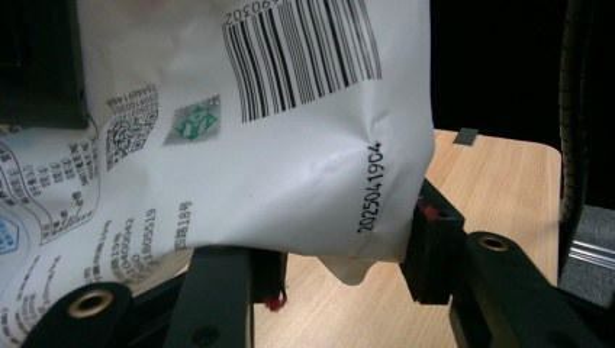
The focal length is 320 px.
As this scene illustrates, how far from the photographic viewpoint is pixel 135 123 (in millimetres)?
83

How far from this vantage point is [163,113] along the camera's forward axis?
0.081 meters

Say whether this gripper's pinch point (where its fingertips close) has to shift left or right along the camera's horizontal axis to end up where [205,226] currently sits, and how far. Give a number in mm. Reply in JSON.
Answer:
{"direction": "left", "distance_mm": 31}

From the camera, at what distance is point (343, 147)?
0.207 feet

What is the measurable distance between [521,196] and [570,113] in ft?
0.369

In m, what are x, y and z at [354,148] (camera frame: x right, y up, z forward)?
(0.009, 0.005, 0.062)

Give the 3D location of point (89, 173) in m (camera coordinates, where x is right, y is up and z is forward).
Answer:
(-0.060, 0.000, 0.086)

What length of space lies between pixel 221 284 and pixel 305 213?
0.067 feet

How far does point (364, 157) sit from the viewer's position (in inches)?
2.46

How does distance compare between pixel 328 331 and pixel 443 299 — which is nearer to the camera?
pixel 443 299

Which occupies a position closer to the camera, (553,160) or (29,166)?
(29,166)

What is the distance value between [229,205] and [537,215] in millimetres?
274

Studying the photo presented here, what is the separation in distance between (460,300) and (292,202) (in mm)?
46

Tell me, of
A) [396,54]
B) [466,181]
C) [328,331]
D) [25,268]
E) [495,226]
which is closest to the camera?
[396,54]

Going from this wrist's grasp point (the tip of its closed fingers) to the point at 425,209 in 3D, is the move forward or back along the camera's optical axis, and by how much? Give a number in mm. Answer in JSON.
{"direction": "back", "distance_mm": 40}

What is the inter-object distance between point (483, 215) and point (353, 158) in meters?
0.242

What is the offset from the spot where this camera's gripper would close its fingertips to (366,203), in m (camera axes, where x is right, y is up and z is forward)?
(0.003, 0.001, -0.048)

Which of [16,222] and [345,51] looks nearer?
[345,51]

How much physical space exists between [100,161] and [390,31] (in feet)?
0.264

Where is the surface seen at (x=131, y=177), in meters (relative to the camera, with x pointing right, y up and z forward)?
(-0.046, -0.001, 0.081)

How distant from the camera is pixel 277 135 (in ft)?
0.227

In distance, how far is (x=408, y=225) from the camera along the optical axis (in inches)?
2.95

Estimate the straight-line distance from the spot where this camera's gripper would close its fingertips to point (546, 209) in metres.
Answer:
0.234

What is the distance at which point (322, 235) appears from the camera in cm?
6.6

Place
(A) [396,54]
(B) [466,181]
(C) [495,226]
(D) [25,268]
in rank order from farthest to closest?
(B) [466,181] → (C) [495,226] → (D) [25,268] → (A) [396,54]

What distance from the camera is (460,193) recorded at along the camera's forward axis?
0.287 metres

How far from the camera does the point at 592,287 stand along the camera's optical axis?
0.749m
